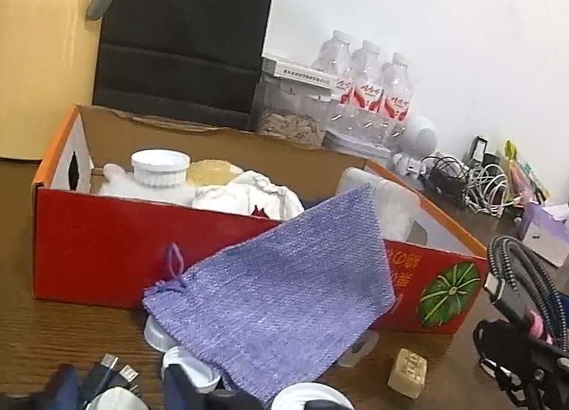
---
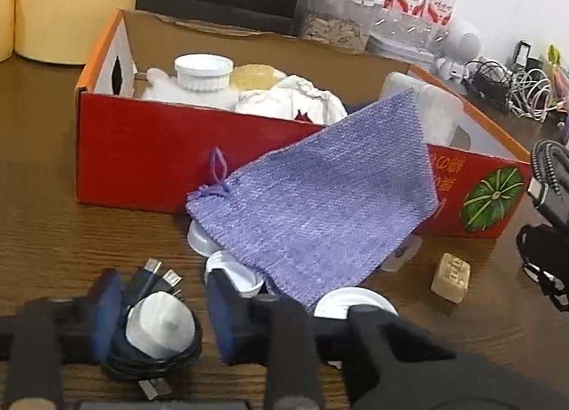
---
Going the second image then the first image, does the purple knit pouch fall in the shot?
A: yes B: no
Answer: A
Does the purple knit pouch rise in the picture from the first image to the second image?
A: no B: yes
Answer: B
